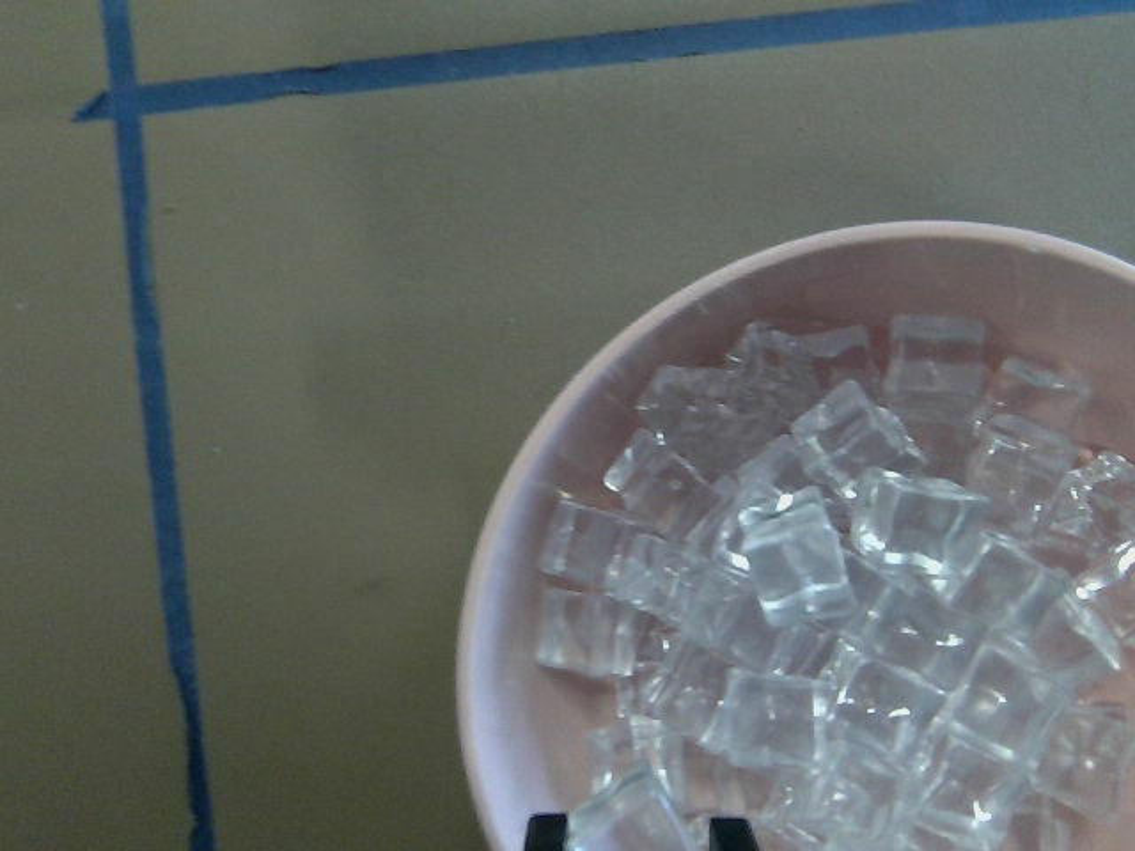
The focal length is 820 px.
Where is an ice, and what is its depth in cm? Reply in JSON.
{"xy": [848, 435], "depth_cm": 21.8}
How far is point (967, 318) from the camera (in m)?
0.218
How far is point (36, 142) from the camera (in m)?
0.286
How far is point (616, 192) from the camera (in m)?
0.275
